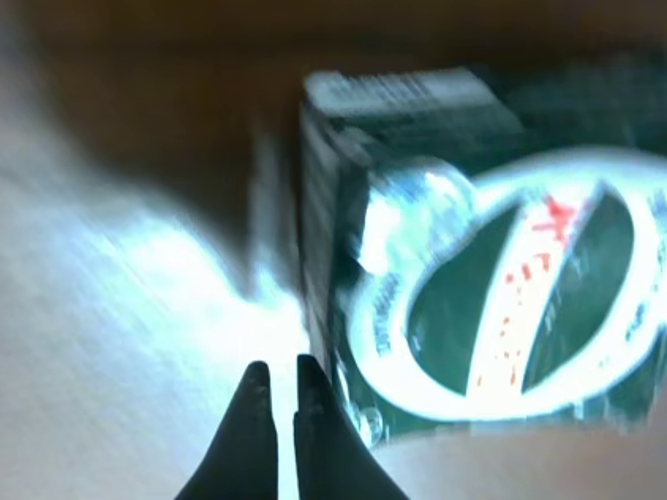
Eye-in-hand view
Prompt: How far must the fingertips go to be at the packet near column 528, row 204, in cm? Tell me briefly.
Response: approx 5.7 cm

